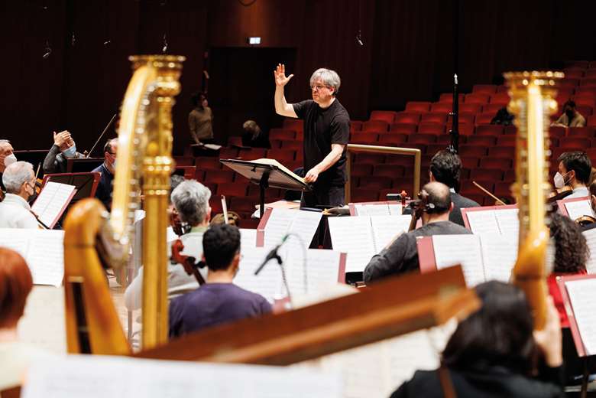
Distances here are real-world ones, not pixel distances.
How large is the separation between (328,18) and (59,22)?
417 cm

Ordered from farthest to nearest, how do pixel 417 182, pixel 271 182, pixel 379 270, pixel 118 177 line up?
1. pixel 417 182
2. pixel 271 182
3. pixel 379 270
4. pixel 118 177

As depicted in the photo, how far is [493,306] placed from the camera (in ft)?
11.7

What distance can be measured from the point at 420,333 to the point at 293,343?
1.06m

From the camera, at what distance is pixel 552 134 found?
2078cm

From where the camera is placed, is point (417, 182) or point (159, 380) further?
point (417, 182)

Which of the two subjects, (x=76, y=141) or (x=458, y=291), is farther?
(x=76, y=141)

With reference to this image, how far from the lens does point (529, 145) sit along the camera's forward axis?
11.9ft

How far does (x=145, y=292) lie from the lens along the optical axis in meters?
3.82

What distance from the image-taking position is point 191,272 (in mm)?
6297

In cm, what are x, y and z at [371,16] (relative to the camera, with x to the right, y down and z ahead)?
(113, -278, 2617)

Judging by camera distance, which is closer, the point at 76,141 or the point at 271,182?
the point at 271,182

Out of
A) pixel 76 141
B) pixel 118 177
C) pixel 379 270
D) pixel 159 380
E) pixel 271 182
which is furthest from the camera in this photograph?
pixel 76 141

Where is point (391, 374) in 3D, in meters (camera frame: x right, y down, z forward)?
(0.19, 0.36, 3.54)

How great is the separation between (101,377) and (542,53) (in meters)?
27.8

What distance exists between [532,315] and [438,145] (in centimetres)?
1786

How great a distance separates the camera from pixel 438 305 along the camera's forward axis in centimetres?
269

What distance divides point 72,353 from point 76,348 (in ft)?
0.14

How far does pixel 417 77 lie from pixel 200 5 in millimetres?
3754

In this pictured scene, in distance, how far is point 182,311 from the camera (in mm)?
5551

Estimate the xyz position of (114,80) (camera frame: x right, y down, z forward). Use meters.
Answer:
(-2.75, -1.77, 25.75)

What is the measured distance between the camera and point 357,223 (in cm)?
909

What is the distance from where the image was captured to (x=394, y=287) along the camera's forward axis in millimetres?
2814
